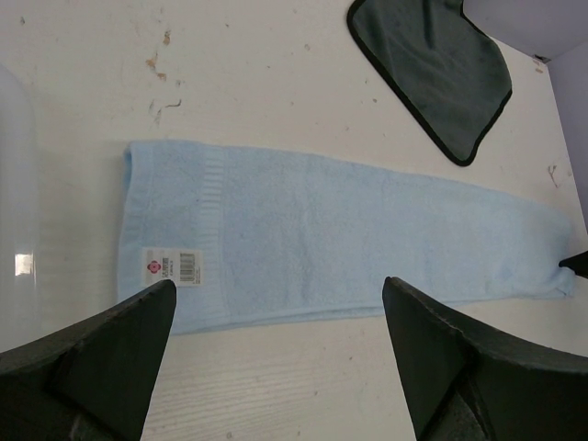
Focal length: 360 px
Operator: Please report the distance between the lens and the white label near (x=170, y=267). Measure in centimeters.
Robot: Estimated at 28.9 centimeters.
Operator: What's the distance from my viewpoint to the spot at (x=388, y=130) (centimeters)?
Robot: 45.9 centimeters or so.
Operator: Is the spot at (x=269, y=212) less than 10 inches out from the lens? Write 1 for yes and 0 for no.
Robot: 0
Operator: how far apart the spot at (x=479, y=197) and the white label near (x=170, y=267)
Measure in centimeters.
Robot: Somewhere around 45.1 centimeters.
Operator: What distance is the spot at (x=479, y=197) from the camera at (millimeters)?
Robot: 532 millimeters, roughly.
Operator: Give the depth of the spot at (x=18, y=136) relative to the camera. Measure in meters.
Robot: I'd say 0.254 meters.
